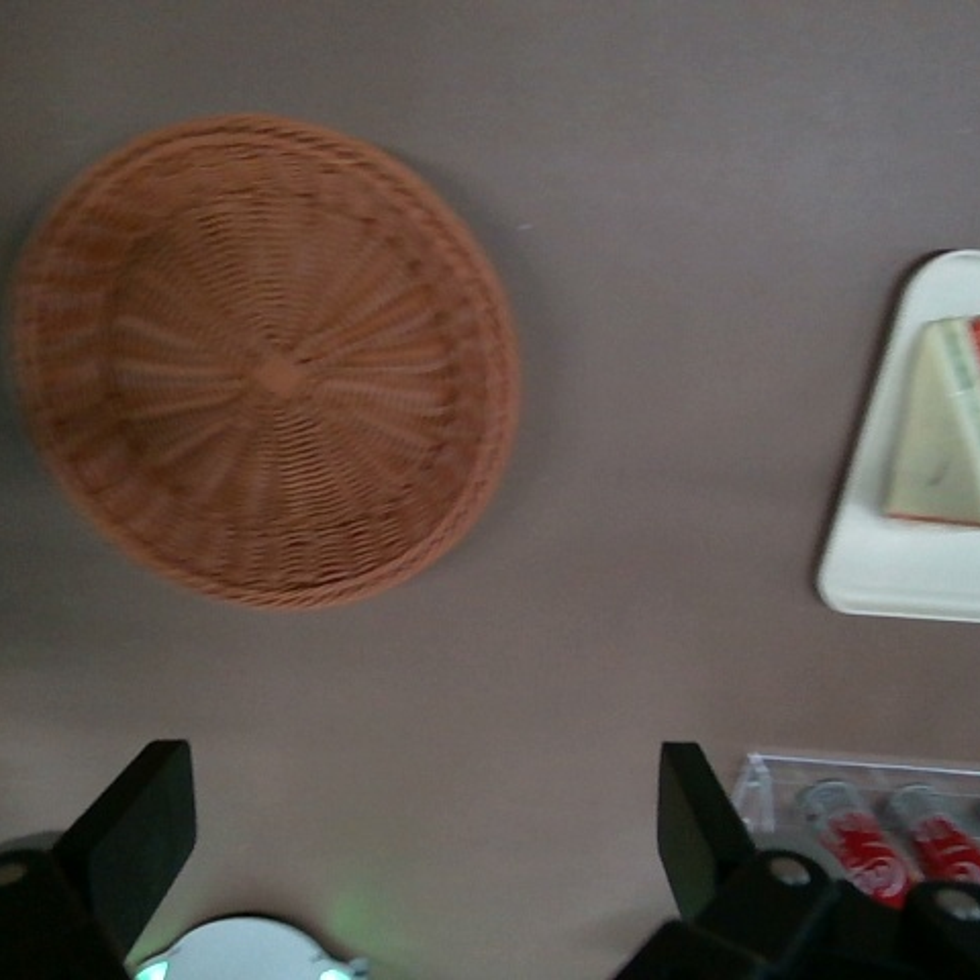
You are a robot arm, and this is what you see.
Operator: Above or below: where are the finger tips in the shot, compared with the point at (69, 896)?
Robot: above
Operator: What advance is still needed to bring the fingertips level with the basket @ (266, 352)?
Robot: 35.4 cm
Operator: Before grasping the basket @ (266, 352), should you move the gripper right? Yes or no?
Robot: no
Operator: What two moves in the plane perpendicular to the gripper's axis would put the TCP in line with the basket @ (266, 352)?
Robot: 12.7 cm to the left, 8.9 cm up
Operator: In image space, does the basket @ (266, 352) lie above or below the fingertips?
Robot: above
